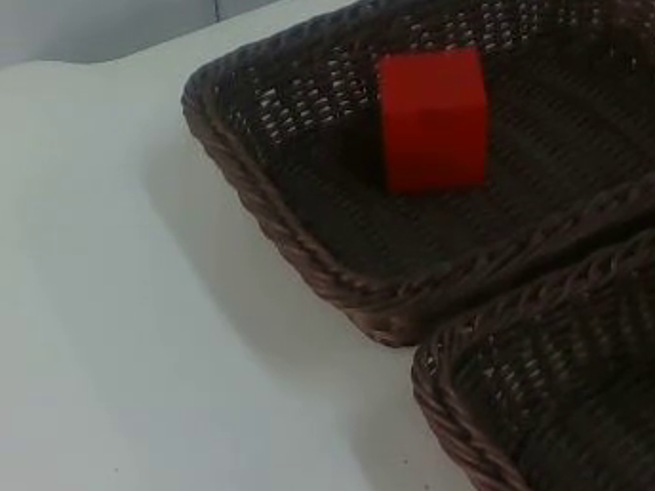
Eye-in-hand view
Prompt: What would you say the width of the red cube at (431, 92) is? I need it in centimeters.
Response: 4.8 centimeters

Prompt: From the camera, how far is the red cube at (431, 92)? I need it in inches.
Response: 22.1 inches

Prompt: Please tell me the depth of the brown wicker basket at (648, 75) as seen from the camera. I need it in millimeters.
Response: 636 millimeters

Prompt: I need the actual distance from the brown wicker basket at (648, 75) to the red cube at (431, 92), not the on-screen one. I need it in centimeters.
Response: 15.1 centimeters

